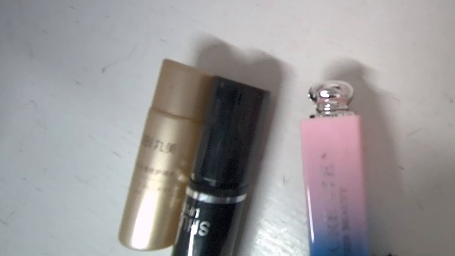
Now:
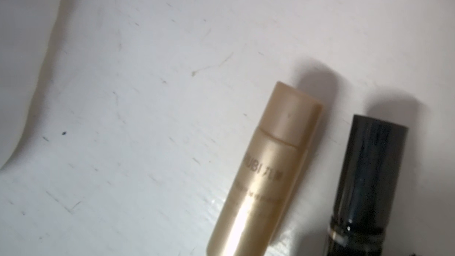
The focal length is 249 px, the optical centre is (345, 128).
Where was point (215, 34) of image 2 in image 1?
[118, 28]
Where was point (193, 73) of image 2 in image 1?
[102, 69]
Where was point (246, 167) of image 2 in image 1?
[145, 146]
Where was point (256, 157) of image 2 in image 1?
[153, 135]
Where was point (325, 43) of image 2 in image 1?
[220, 20]
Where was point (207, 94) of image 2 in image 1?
[118, 87]
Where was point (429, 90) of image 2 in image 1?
[323, 49]
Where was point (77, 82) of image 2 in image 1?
out of view
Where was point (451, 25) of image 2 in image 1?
out of view
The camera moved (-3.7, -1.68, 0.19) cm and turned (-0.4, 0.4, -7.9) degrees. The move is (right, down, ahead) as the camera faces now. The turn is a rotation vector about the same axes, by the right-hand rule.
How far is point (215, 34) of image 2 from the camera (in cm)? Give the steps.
Same point in image 1: (118, 28)
Lens distortion: small, but non-square pixels can throw off triangulation
Depth by eye ~ 10.1 cm
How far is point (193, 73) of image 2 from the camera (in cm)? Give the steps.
Same point in image 1: (102, 69)
Lens distortion: small
Corrected for the turn = (102, 69) rotated by (0.4, -0.4, 7.9) degrees = (109, 33)
Parallax in x = 109 - 193 = -84 px
Pixels from centre = 109 - 345 = -236 px
Depth = (focal length * move right - pixels from centre * move ahead) / parallax = (249 * (-3.7) - (-236) * 0.19) / (-84) = (-921.3 - (-44.84)) / (-84) = -876.46 / (-84) = 10.4 cm
